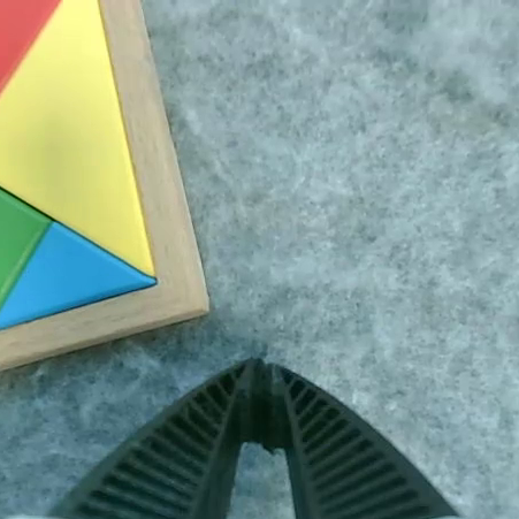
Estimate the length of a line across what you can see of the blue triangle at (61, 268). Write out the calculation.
Real size: about 2.3 cm
Edges: (49, 227), (73, 307)
Size in pixels = sqrt((73 - 49)^2 + (307 - 227)^2) = 84 px
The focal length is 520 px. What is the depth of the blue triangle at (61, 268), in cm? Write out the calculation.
Depth = focal length * real size / size in pixels = 520 * 2.3 / 84 = 14.2 cm
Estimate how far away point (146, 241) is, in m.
0.135
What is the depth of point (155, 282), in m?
0.133
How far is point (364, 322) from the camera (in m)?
0.133
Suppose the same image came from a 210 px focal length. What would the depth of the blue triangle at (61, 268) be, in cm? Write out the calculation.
Depth = focal length * real size / size in pixels = 210 * 2.3 / 84 = 5.7 cm
